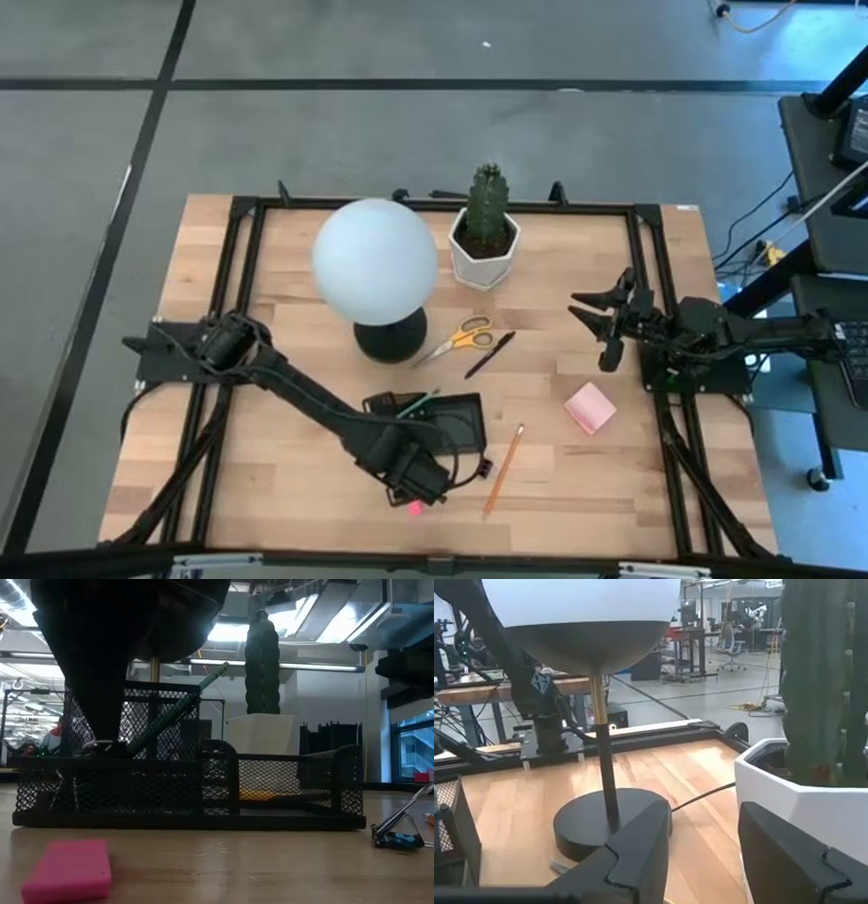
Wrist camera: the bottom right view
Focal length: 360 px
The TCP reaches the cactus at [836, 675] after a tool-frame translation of 11 centimetres to the right, 3 centimetres up and 17 centimetres forward.
